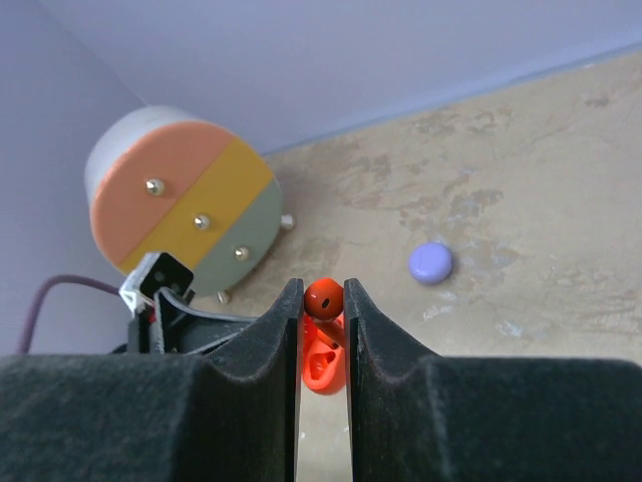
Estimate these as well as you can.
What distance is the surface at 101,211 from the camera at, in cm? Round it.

That's 45 centimetres.

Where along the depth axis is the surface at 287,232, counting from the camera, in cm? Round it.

62 centimetres, roughly.

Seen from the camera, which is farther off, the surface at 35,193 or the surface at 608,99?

Probably the surface at 35,193.

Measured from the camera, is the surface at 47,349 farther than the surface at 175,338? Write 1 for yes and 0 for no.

1

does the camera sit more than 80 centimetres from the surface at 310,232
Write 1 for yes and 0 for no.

0

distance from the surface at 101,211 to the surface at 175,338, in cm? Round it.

I get 26 centimetres.

